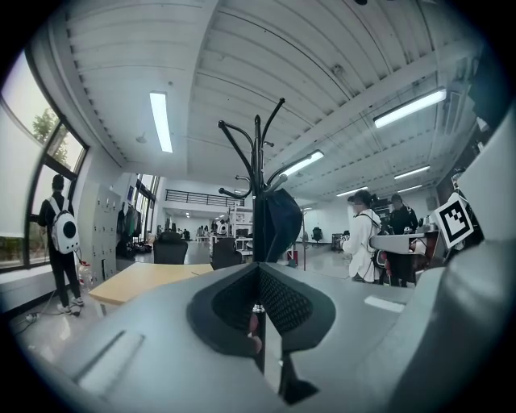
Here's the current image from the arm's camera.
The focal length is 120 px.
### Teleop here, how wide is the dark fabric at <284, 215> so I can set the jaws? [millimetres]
That'd be about 109 millimeters.

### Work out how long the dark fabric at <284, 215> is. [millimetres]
Approximately 191 millimeters.

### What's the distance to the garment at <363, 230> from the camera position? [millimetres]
Close to 979 millimeters.

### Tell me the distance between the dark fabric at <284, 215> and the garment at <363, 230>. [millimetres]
About 1203 millimeters.

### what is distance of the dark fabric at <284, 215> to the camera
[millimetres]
I'd say 332 millimeters.

